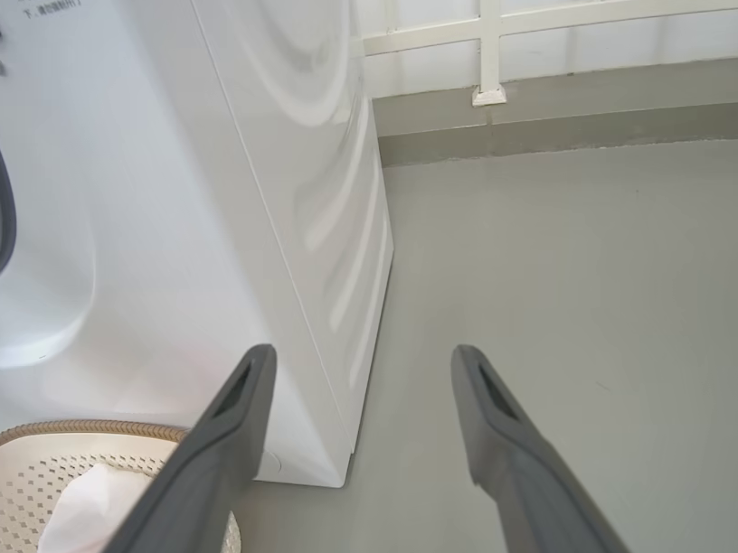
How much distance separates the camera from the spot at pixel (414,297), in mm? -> about 737 millimetres
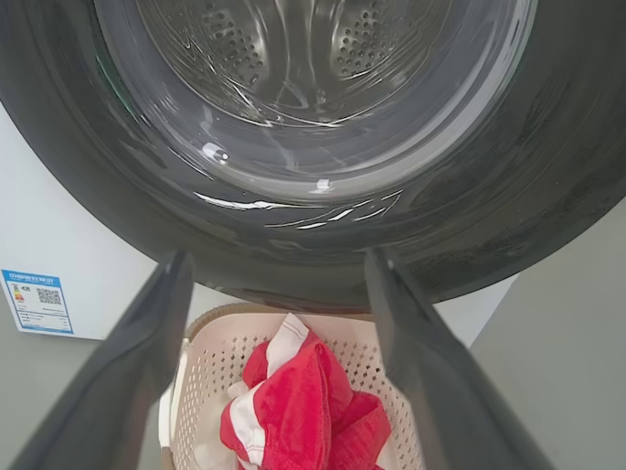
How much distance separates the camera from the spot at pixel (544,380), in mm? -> about 737 millimetres
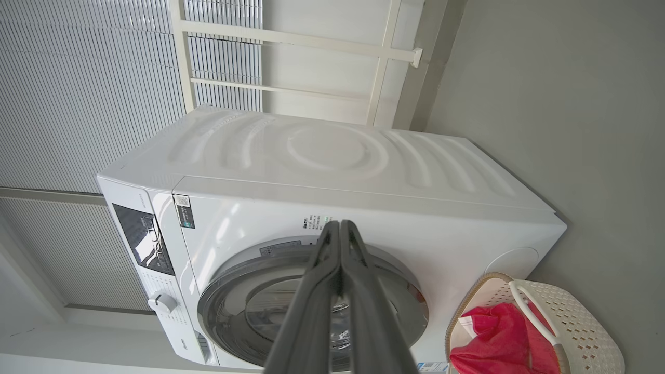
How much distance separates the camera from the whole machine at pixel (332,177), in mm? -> about 477 millimetres
